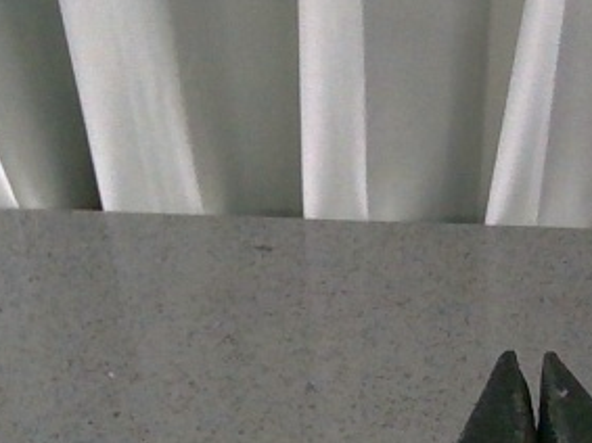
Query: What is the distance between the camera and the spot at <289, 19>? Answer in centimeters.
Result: around 56.7 cm
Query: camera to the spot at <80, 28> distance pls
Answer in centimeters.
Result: around 56.0 cm
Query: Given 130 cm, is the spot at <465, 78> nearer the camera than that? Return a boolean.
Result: true
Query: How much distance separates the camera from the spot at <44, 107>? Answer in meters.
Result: around 0.628 m
